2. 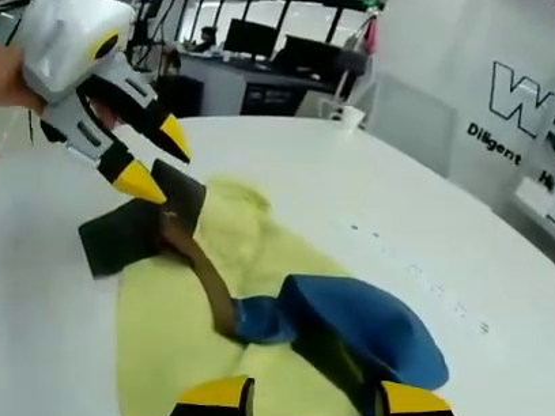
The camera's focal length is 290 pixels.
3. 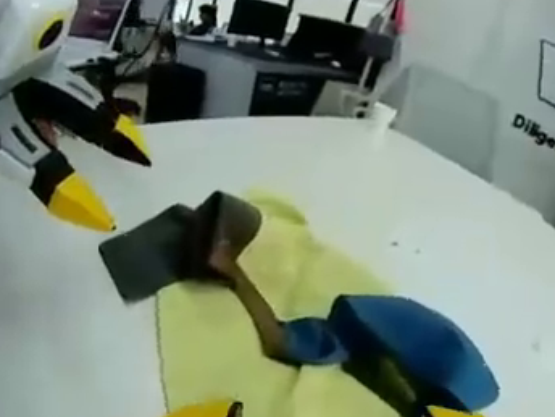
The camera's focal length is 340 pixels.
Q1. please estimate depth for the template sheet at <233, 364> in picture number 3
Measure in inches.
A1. 9

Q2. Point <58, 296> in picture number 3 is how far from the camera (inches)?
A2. 10

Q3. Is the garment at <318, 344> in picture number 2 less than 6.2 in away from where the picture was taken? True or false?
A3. False.

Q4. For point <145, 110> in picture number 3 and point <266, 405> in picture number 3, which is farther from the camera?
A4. point <145, 110> in picture number 3

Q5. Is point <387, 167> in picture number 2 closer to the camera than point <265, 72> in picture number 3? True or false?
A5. True.

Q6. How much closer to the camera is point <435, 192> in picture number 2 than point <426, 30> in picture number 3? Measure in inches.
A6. 59

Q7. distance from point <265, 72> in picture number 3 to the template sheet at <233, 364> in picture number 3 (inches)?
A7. 83

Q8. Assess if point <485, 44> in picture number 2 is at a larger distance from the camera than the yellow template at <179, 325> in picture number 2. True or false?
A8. True.

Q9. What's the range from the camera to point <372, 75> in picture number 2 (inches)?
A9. 90

